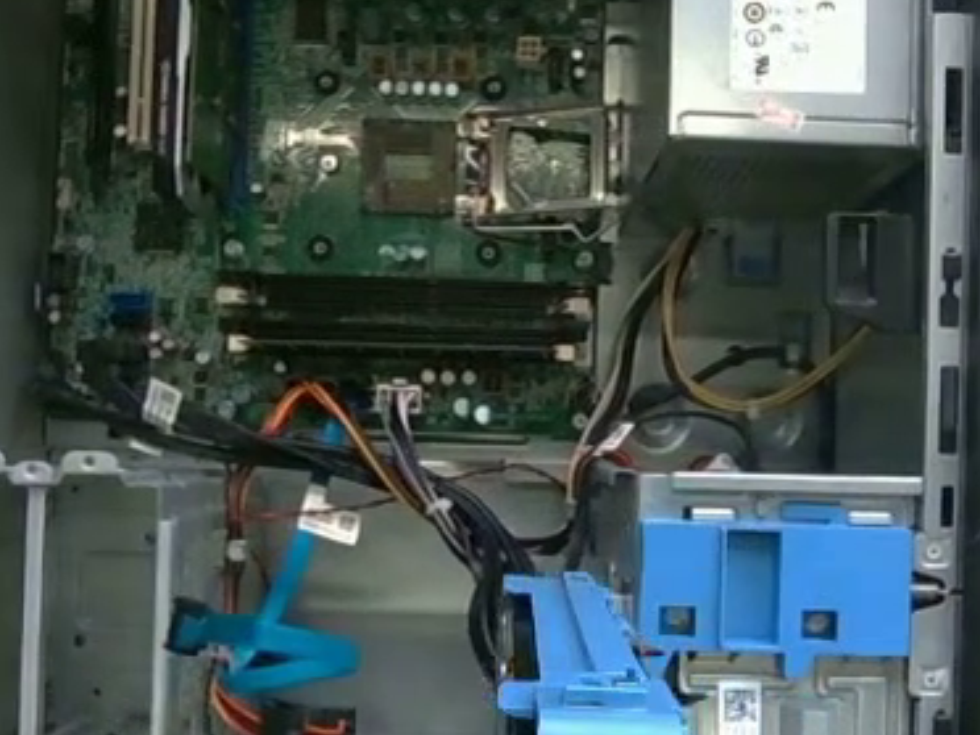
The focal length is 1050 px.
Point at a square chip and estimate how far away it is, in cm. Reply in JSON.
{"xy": [409, 159], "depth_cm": 46.5}
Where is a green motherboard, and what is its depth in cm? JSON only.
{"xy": [288, 61], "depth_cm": 46.7}
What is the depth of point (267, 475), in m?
0.42
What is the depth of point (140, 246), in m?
0.46
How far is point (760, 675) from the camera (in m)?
0.32
